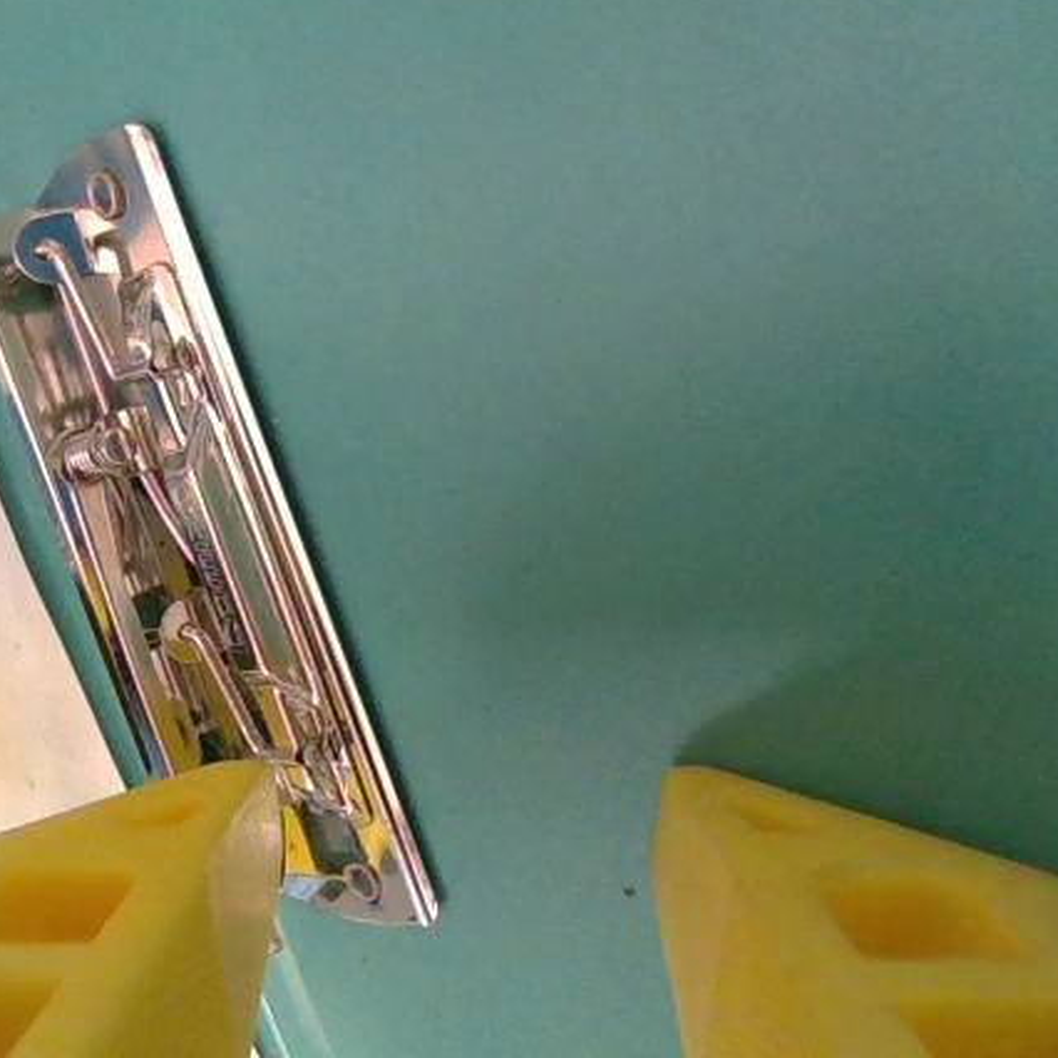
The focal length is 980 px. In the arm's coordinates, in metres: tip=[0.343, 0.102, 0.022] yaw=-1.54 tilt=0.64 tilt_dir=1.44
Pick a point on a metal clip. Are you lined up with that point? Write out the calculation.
Metal clip: at (90, 289)
Where the gripper would land if lowered vertically: (517, 767)
Error right in the image: about -0.058 m
Error up in the image: about 0.043 m
Image right, in the arm's axes = (cos(yaw), sin(yaw)) = (cos(-1.54), sin(-1.54)) = (0.031, -1.000)
Image up, in the arm's axes = (-sin(yaw), cos(yaw)) = (1.000, 0.031)
Move = error right * image right + error up * image up = -0.058 * (0.031, -1.000) + 0.043 * (1.000, 0.031) = (0.041, 0.059) m
Goal = tip + move = (0.343, 0.102) + (0.041, 0.059) = (0.384, 0.161) m
Distance to move = sqrt(0.041^2 + 0.059^2) = 0.072 m
Lined up (within 0.02 m)? 0.072 >= 0.02, so no
